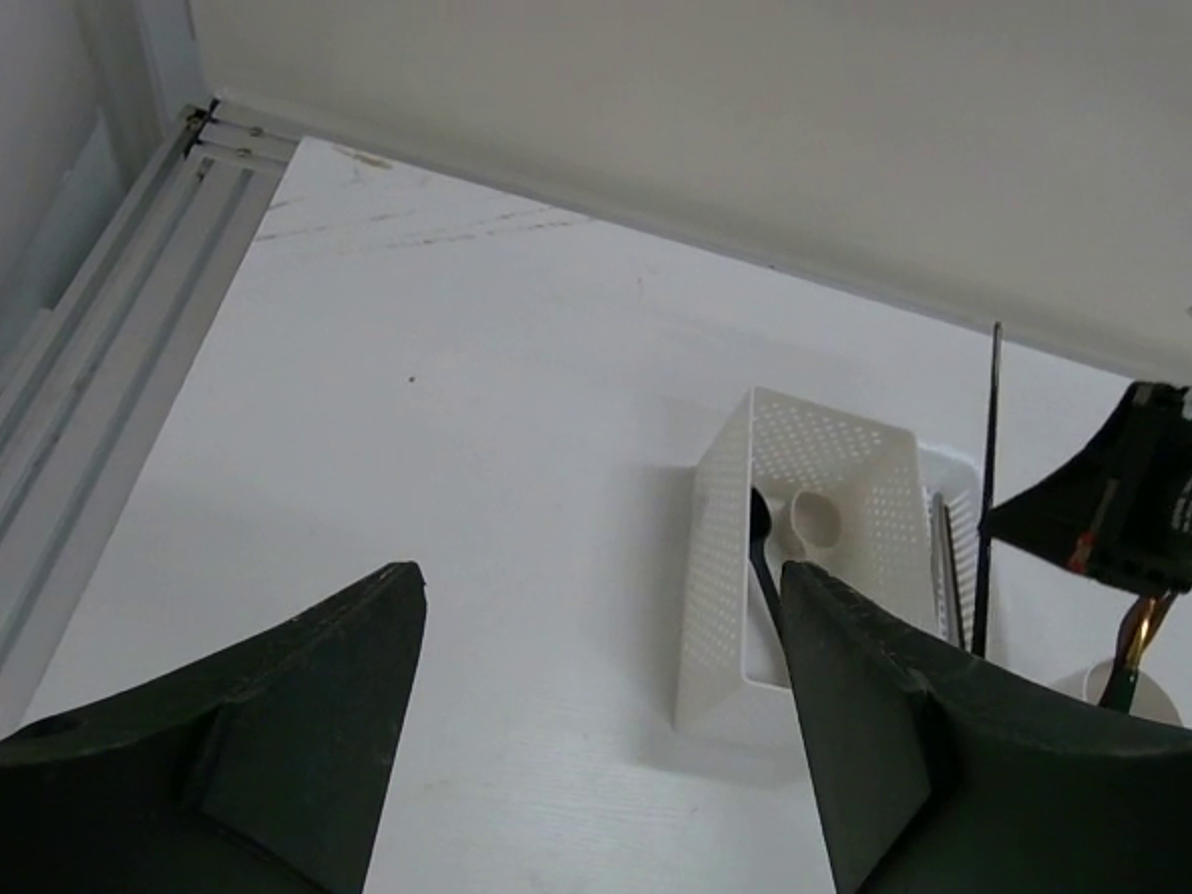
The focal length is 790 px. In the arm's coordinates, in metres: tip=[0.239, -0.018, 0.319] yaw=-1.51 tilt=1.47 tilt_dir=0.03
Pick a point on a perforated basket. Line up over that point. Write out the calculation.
Perforated basket: pixel (784, 442)
Where the gripper would land: (435, 846)
Gap right in the picture ≈ 0.195 m
Gap up in the picture ≈ 0.251 m
Picture right, in the arm's axes = (cos(yaw), sin(yaw)) = (cos(-1.51), sin(-1.51)) = (0.061, -0.998)
Picture up, in the arm's axes = (-sin(yaw), cos(yaw)) = (0.998, 0.061)
Move = gap right · picture right + gap up · picture up = 0.195 · (0.061, -0.998) + 0.251 · (0.998, 0.061) = (0.262, -0.179) m
Target = tip + move = (0.239, -0.018) + (0.262, -0.179) = (0.501, -0.197) m
Distance to move = √(0.262² + (-0.179)²) = 0.317 m
Lined up already (within 0.02 m)? 0.317 ≥ 0.02, so no
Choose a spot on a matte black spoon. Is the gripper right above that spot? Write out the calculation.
Matte black spoon: pixel (762, 563)
Where the gripper would land: (435, 846)
Gap right in the picture ≈ 0.192 m
Gap up in the picture ≈ 0.182 m
Picture right, in the arm's axes = (cos(yaw), sin(yaw)) = (cos(-1.51), sin(-1.51)) = (0.061, -0.998)
Picture up, in the arm's axes = (-sin(yaw), cos(yaw)) = (0.998, 0.061)
Move = gap right · picture right + gap up · picture up = 0.192 · (0.061, -0.998) + 0.182 · (0.998, 0.061) = (0.193, -0.181) m
Target = tip + move = (0.239, -0.018) + (0.193, -0.181) = (0.432, -0.199) m
Distance to move = √(0.193² + (-0.181)²) = 0.265 m
Lined up (within 0.02 m)? 0.265 ≥ 0.02, so no
